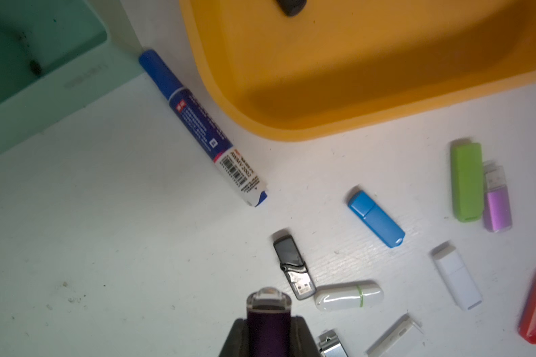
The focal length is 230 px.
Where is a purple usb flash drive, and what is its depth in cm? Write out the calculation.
Location: (497, 221)
Endpoints: (490, 162), (499, 232)
Apparent size = sqrt((499 - 490)^2 + (232 - 162)^2) = 71 px
Actual size: about 5.2 cm
Depth = focal length * actual size / apparent size = 230 * 5.2 / 71 = 16.8 cm
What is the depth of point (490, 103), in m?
0.170
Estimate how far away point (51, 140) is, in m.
0.180
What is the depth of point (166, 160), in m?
0.183
